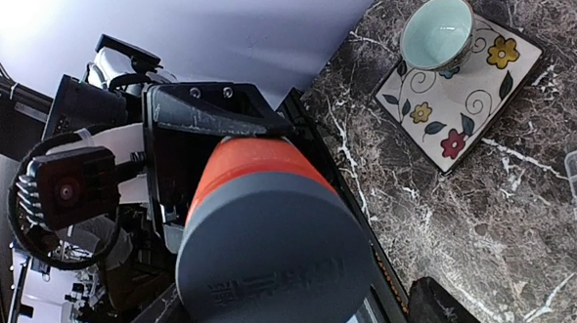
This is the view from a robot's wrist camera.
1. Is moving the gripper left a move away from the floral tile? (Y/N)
Y
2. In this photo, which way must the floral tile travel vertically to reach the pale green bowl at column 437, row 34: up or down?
up
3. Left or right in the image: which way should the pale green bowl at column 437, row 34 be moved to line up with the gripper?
left
